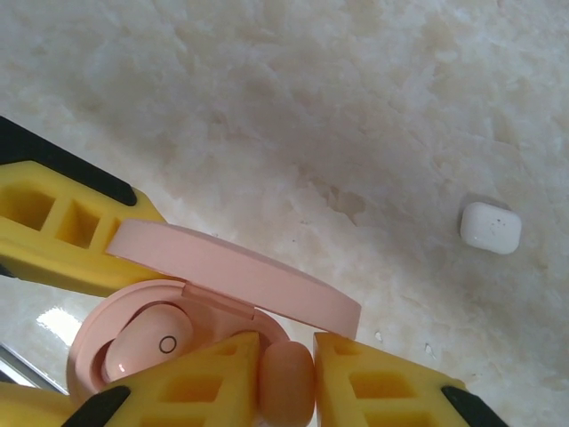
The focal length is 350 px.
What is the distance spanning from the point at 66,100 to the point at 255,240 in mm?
216

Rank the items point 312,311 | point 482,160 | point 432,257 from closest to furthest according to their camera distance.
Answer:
point 312,311 < point 432,257 < point 482,160

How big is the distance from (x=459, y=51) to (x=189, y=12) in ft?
0.956

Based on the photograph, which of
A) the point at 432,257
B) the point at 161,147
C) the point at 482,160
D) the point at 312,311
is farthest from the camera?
the point at 482,160

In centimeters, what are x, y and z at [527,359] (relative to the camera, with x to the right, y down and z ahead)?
(24.2, 14.2, 34.5)

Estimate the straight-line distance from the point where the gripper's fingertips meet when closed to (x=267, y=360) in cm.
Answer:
1.0

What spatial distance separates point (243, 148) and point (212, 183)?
4.5 centimetres

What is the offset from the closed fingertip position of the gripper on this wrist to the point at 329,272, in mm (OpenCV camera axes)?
(41, 17, 236)

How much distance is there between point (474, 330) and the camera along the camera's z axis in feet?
1.119

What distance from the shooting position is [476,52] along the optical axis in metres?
0.387

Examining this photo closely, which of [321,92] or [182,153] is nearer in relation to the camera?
[182,153]

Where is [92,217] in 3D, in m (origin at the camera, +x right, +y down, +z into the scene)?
(-0.049, 0.000, 0.089)

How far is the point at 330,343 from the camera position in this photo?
0.268 feet

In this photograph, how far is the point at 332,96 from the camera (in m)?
0.355

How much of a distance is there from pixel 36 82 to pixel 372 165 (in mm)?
324

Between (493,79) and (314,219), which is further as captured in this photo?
(493,79)

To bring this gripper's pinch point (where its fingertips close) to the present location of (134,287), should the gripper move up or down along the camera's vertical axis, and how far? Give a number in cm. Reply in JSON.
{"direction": "up", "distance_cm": 1.8}

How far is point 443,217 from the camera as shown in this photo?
0.353 metres

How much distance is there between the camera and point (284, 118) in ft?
1.129

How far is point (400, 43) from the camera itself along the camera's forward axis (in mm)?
375

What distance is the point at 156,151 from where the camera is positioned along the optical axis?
322mm

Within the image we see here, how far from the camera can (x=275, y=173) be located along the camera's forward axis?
0.335 meters

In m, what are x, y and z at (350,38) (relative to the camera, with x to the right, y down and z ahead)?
(0.070, -0.188, 0.367)

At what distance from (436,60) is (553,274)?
25.8 cm

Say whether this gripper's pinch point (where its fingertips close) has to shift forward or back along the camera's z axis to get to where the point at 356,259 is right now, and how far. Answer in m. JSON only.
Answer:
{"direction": "forward", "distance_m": 0.241}

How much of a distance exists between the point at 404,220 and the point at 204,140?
0.689 feet

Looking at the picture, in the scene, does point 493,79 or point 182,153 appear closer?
point 182,153
